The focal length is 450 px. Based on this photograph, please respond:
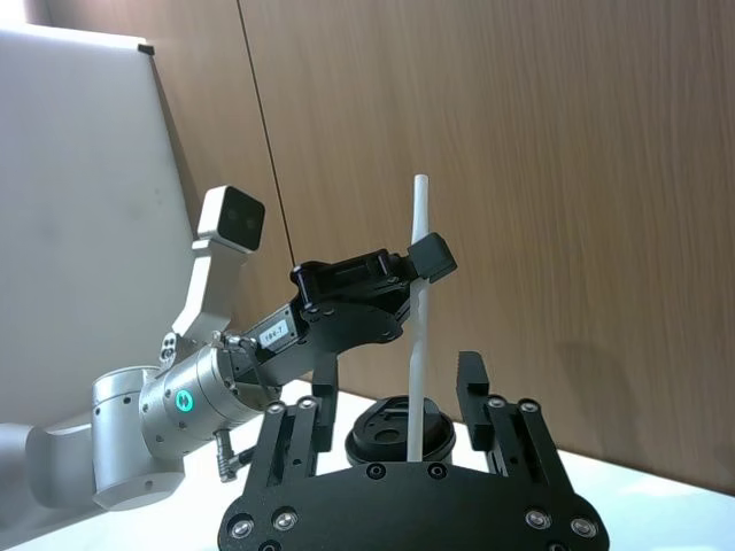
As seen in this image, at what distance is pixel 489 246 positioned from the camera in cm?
43.9

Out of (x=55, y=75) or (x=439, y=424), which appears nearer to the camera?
(x=439, y=424)

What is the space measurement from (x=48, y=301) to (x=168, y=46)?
471mm

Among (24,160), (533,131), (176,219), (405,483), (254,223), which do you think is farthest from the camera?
(176,219)

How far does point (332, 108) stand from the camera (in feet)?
1.744

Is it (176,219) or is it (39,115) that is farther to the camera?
(176,219)

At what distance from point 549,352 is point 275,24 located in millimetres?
497

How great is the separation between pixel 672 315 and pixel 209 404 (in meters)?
0.341

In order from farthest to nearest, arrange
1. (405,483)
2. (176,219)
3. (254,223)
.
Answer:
(176,219) → (254,223) → (405,483)

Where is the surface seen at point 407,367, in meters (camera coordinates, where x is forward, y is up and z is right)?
(0.588, -0.120, 0.055)

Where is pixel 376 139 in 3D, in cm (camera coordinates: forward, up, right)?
(49.9, 15.1, 1.2)

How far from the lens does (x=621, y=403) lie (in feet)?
1.301

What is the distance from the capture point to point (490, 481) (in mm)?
110

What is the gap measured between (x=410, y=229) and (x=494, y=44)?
0.200 meters

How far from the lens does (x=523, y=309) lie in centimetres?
43.7

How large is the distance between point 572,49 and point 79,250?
0.788 metres

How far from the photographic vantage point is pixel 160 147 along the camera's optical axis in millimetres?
847

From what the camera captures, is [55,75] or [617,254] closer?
[617,254]

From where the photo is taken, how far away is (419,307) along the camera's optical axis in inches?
9.39

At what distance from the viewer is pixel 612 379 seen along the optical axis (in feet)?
1.297

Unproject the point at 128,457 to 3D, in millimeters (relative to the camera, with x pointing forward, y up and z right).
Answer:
(283, -115, -150)

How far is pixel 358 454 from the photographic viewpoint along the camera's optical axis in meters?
0.346

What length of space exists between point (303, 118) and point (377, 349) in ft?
1.045
